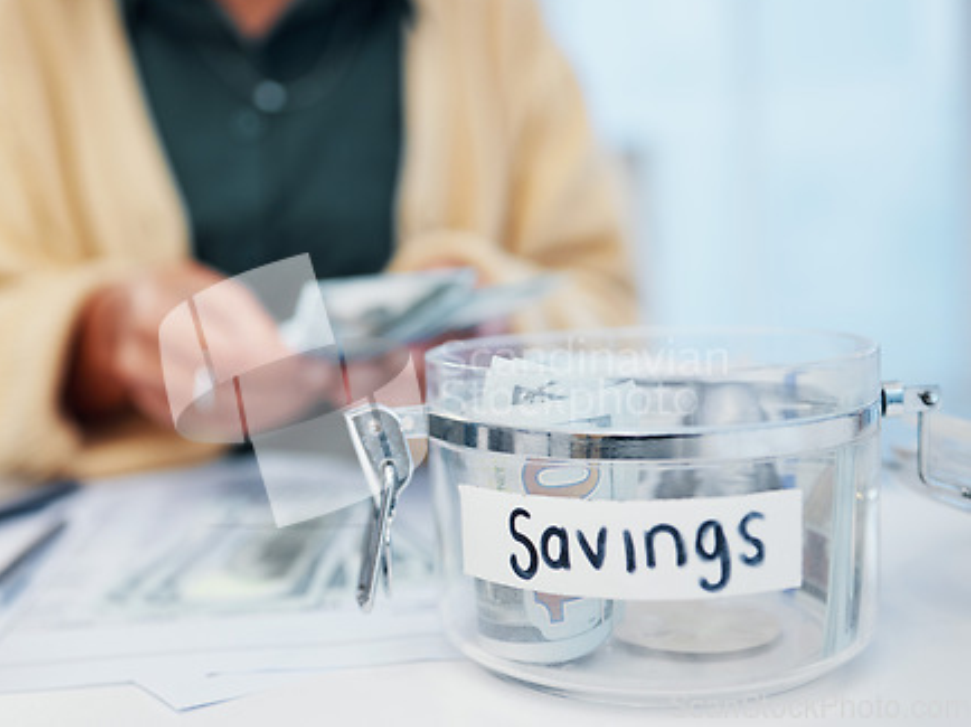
the paper note @ x=634, y=544 longest dimension (meters): 0.091
the pen on desk @ x=14, y=571 → the paper note @ x=634, y=544 length (meters): 0.250
closest to lens, the paper note @ x=634, y=544 or the pen on desk @ x=14, y=571: paper note
